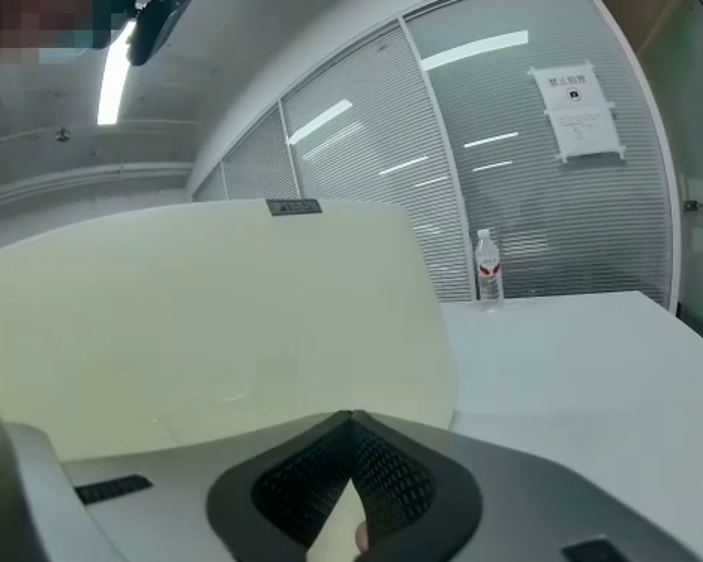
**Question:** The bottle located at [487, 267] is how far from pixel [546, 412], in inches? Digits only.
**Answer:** 15.9

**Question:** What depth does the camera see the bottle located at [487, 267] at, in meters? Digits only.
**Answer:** 0.536

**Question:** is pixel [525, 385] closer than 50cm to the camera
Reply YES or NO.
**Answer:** YES

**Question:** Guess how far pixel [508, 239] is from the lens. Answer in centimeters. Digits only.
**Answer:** 96.7

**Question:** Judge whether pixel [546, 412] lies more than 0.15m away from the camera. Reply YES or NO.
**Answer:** YES

